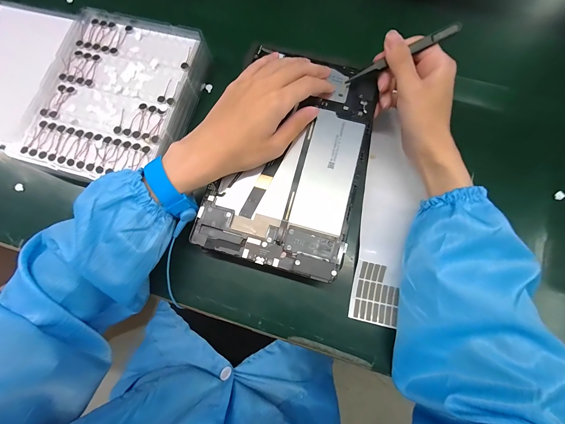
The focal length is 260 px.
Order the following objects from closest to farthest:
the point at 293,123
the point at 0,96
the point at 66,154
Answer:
the point at 293,123, the point at 66,154, the point at 0,96

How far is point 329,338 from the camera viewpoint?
28.1 centimetres

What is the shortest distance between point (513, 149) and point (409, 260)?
0.258 meters

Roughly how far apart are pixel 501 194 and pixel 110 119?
52.6 centimetres

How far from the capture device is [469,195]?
0.240m

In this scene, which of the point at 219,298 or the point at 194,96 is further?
the point at 194,96

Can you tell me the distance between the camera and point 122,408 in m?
0.277

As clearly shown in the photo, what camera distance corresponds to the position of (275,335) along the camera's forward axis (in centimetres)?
28.6

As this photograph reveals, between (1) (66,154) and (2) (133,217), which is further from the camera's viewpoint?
(1) (66,154)

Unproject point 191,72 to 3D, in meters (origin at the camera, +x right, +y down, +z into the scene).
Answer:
(-0.115, -0.175, 0.321)

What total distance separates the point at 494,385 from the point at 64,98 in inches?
21.14

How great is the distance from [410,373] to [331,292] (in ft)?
0.355

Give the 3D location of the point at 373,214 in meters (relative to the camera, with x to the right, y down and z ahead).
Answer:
(0.113, 0.003, 0.315)

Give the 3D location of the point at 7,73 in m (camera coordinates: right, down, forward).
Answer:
(-0.444, -0.224, 0.412)

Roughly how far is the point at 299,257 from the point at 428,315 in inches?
5.18

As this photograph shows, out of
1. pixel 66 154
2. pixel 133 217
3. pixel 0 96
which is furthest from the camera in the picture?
pixel 0 96

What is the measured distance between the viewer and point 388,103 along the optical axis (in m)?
0.281

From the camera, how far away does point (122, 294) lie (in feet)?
0.778

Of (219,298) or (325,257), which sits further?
(219,298)

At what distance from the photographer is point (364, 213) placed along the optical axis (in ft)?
1.034

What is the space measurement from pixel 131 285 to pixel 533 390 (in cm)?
34.3

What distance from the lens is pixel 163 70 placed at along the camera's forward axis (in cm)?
32.0

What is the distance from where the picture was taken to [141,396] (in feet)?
0.982
